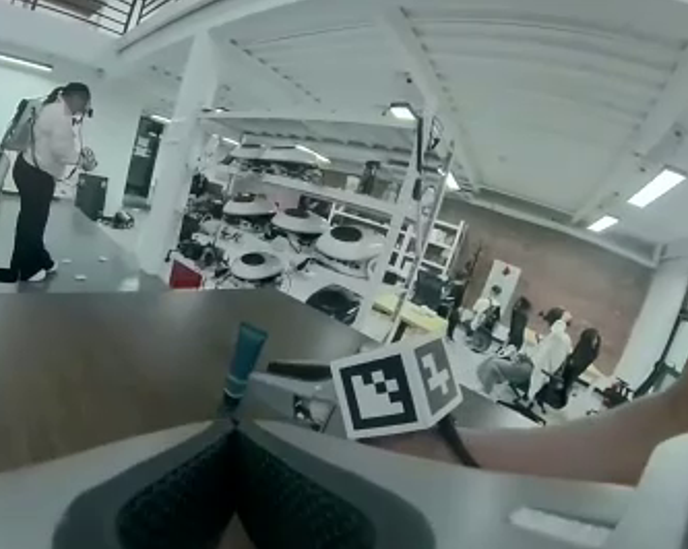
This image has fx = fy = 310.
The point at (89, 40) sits 2.71 meters from the camera.
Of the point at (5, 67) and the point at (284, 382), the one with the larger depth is the point at (5, 67).
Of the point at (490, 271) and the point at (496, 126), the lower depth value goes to the point at (496, 126).
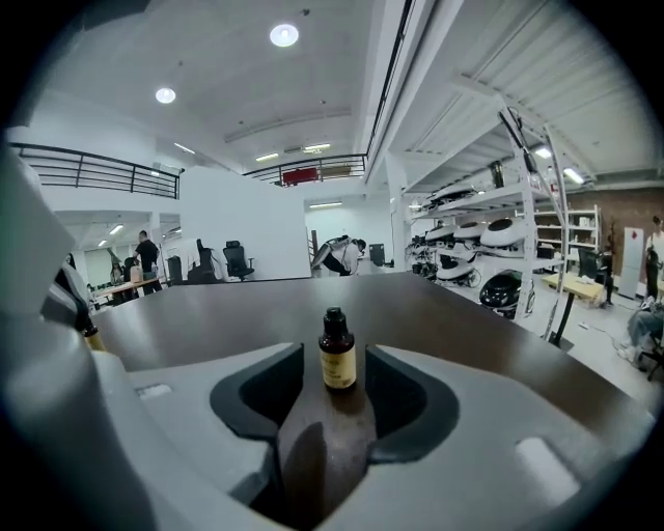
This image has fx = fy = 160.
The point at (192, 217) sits 3.28 meters from the camera.
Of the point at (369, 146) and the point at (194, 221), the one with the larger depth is the point at (369, 146).
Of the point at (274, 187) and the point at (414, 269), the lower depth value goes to the point at (414, 269).
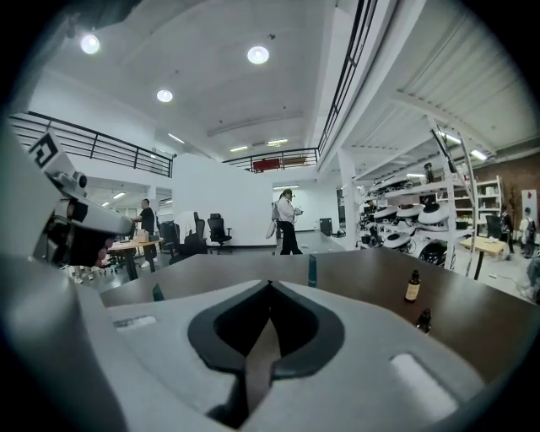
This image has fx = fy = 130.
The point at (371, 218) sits 1.76 meters from the camera.
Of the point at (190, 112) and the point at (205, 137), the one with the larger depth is the point at (205, 137).
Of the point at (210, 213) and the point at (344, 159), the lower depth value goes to the point at (344, 159).
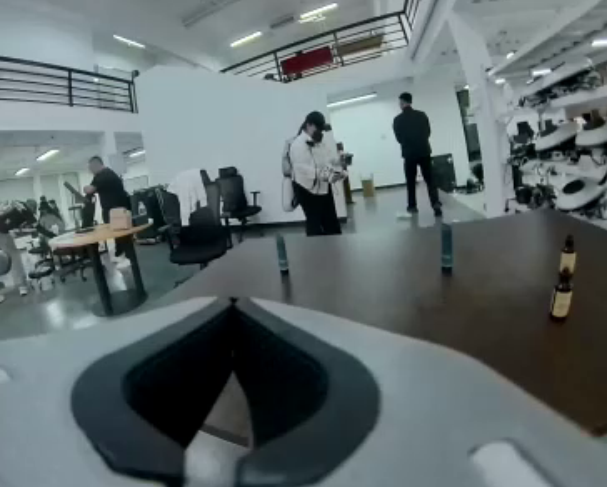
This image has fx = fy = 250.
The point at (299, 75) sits 4.80 meters from the camera.
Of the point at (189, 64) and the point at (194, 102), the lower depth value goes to the point at (194, 102).
